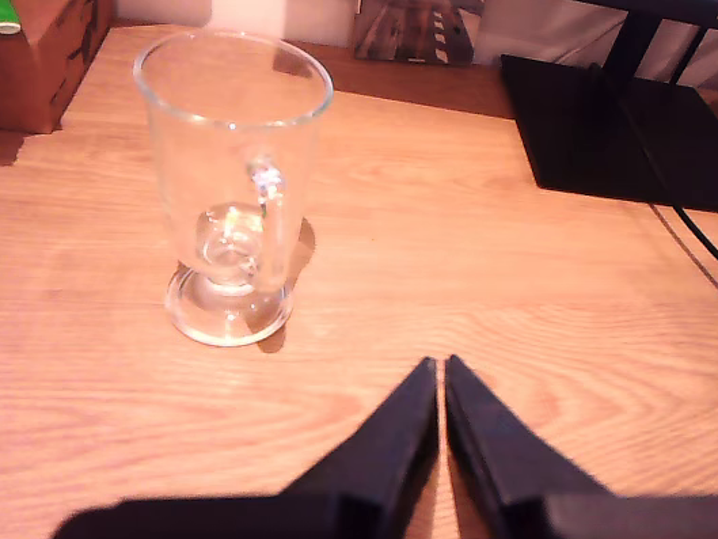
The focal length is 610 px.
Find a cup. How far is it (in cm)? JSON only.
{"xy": [235, 186], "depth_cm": 19.8}
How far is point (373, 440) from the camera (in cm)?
9.4
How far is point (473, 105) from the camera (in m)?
0.470
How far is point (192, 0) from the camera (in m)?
0.457
